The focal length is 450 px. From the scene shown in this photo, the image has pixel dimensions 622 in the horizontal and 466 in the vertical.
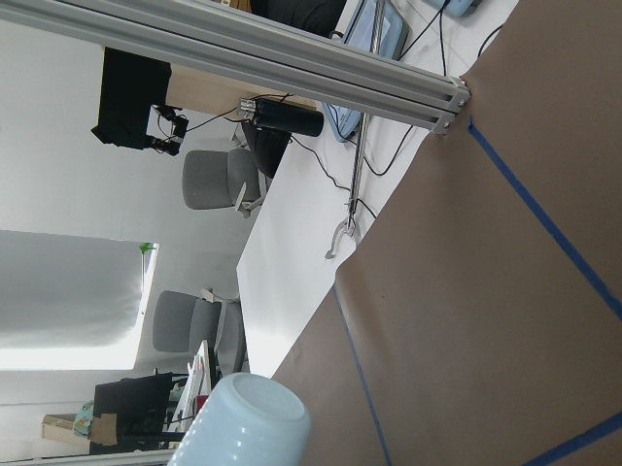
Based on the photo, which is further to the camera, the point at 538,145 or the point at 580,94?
the point at 538,145

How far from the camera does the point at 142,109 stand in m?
1.146

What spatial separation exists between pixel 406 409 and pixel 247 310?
1.079 m

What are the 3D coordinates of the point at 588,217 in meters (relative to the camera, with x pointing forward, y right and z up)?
(0.410, 0.253, 0.012)

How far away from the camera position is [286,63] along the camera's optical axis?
0.472 m

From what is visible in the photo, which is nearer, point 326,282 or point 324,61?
point 324,61

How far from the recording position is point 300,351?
0.944 m

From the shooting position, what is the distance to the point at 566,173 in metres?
0.435

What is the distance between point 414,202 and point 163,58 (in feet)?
1.242

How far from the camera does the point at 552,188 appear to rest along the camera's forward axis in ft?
1.464

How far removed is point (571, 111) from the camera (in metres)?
0.435

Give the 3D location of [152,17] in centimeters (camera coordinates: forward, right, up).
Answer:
(41.1, -14.7, 19.6)

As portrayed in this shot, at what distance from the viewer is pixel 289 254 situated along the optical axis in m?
1.321

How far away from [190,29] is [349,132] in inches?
24.41

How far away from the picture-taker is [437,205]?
599 millimetres

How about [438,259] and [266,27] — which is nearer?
[266,27]

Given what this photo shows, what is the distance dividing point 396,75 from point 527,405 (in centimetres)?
37.7

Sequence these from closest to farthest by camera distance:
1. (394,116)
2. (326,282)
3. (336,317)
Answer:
(394,116), (336,317), (326,282)

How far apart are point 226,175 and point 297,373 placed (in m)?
1.804

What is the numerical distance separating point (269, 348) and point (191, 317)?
1826 millimetres

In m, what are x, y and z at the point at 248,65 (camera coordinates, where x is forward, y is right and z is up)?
(0.470, -0.067, 0.174)

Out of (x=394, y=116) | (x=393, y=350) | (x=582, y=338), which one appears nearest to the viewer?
(x=582, y=338)

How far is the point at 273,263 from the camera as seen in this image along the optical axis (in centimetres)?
143.1
